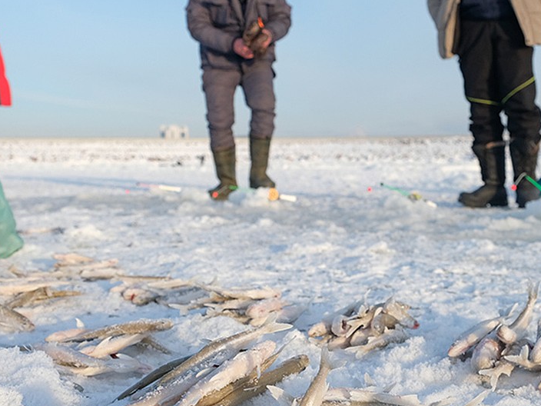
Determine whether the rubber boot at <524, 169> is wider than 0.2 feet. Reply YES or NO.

YES

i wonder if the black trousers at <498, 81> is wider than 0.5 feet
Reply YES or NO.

YES

